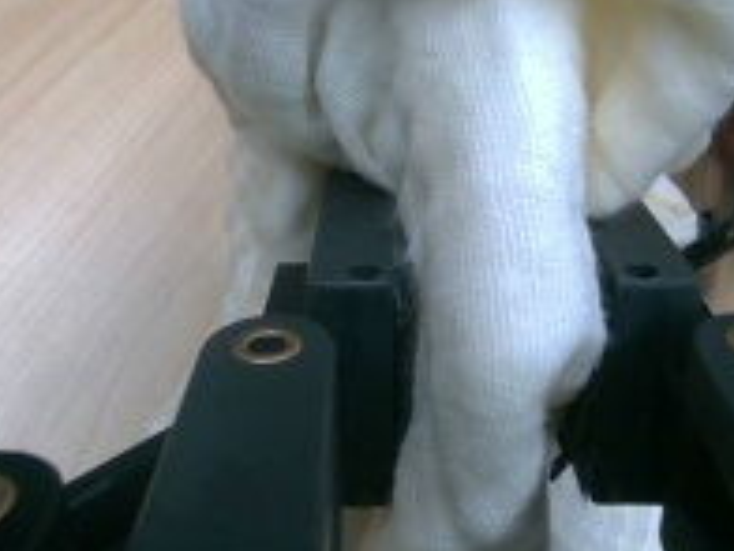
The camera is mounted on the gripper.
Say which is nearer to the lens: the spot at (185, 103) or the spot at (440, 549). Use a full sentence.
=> Between the spot at (185, 103) and the spot at (440, 549), the one more in the foreground is the spot at (440, 549).
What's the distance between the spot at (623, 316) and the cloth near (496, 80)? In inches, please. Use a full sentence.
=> Going straight from the spot at (623, 316) to the cloth near (496, 80) covers 1.1 inches.
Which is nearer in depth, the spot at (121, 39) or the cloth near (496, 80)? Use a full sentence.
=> For the spot at (121, 39) versus the cloth near (496, 80), closer to the camera is the cloth near (496, 80).
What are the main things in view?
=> White fabric, black gripper, wood-grain surface
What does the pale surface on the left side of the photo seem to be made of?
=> It seems to be made of light wood or a wood-look laminate.
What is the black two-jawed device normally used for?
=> Gripping and holding objects
